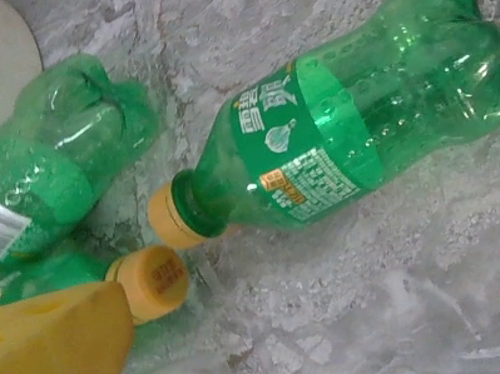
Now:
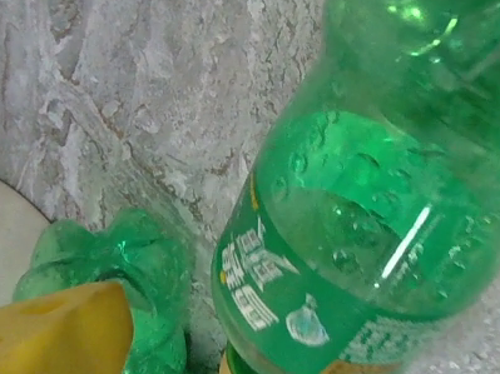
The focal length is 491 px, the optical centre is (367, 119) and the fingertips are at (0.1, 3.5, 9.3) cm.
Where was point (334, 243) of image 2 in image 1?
[327, 94]
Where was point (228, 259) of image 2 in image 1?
[248, 95]
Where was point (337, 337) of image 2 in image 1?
[291, 151]
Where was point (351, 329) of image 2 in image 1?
[302, 149]
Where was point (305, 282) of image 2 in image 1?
[296, 111]
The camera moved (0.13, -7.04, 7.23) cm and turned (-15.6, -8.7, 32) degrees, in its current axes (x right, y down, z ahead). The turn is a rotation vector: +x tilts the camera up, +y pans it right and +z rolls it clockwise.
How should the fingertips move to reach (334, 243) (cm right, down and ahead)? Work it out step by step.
In image 1: (327, 94)
Lens distortion: small
With the camera's turn undone = (327, 94) rotated by (15.6, 8.7, -32) degrees = (353, -32)
Disparity in y = -32 - 243 = -275 px
Pixels from centre = -32 - 119 = -151 px
Depth = (focal length * move down - pixels from centre * move ahead) / disparity = (491 * (-7.04) - (-151) * 7.23) / (-275) = (-3456.64 - (-1091.73)) / (-275) = -2364.91 / (-275) = 8.6 cm
Right of the camera = (x - centre x) * depth / focal length = (334 - 367) * 8.6 / 491 = -0.6 cm
Down from the camera = (y - centre y) * depth / focal length = (243 - 119) * 8.6 / 491 = 2.2 cm
From the fingertips = (right, down, depth) - fingertips = (-0.6, 2.2, 8.6) - (0.1, 3.5, 9.3) = (-0.7, -1.3, -0.7) cm
Is that point where the fingertips would close? maybe
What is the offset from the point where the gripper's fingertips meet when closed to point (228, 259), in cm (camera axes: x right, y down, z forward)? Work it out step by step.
In image 1: (248, 95)
Lens distortion: small
With the camera's turn undone = (248, 95) rotated by (15.6, 8.7, -32) degrees = (287, 14)
Disparity in y = 14 - 259 = -245 px
Pixels from centre = 14 - 119 = -105 px
Depth = (focal length * move down - pixels from centre * move ahead) / disparity = (491 * (-7.04) - (-105) * 7.23) / (-245) = (-3456.64 - (-759.15)) / (-245) = -2697.49 / (-245) = 11.0 cm
Right of the camera = (x - centre x) * depth / focal length = (228 - 367) * 11.0 / 491 = -3.1 cm
Down from the camera = (y - centre y) * depth / focal length = (259 - 119) * 11.0 / 491 = 3.1 cm
From the fingertips = (right, down, depth) - fingertips = (-3.1, 3.1, 11.0) - (0.1, 3.5, 9.3) = (-3.2, -0.4, 1.7) cm
Is that point where the fingertips would close? no
